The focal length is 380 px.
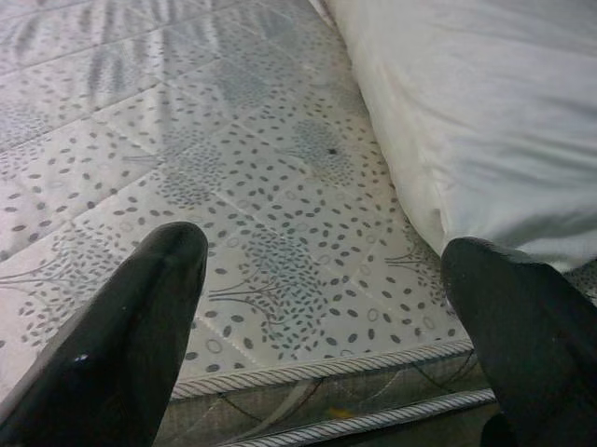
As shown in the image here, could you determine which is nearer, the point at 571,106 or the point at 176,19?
the point at 571,106

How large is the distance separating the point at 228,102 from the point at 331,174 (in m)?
0.147

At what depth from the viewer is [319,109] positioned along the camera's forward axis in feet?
1.534

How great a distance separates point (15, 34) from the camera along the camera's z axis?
1.379 feet

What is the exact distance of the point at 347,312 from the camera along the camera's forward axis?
11.57 inches

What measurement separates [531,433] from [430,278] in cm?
27.5

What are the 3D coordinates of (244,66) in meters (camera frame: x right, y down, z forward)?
(-0.076, -0.201, 0.484)

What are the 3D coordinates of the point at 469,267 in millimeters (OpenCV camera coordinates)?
(39, 11, 90)

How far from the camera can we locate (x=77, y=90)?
386mm

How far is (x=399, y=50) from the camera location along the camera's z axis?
1.330 feet

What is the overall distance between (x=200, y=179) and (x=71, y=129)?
131mm

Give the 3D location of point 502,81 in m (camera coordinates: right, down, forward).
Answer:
(0.161, -0.116, 0.307)

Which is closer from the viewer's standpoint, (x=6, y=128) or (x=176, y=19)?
(x=6, y=128)

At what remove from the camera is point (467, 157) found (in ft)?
0.971

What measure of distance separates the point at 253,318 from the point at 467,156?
0.206 meters

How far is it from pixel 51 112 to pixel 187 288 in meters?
0.369

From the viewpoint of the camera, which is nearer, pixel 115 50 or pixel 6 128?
pixel 6 128

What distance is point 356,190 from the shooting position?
38.7cm

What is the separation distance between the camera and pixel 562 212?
0.885 feet

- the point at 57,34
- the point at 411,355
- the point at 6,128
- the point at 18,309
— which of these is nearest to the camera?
the point at 18,309

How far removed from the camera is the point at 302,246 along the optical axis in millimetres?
322

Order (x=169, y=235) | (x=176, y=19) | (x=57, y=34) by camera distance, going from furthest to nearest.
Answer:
(x=176, y=19)
(x=57, y=34)
(x=169, y=235)

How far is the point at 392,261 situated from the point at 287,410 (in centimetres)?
15.1
